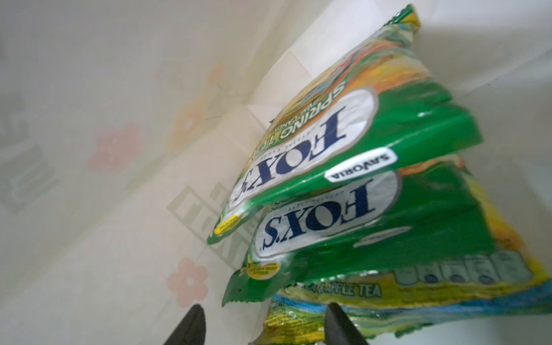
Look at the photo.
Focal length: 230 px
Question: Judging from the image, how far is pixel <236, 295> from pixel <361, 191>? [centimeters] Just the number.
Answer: 9.5

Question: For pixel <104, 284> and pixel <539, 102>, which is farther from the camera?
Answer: pixel <539, 102>

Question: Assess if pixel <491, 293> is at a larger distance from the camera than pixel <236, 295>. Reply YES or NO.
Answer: NO

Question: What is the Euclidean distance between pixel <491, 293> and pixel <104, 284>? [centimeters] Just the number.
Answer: 17.2

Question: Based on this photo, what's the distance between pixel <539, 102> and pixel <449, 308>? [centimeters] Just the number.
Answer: 13.2

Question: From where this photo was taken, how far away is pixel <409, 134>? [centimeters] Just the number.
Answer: 7.7

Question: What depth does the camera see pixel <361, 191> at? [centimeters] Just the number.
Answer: 12.4

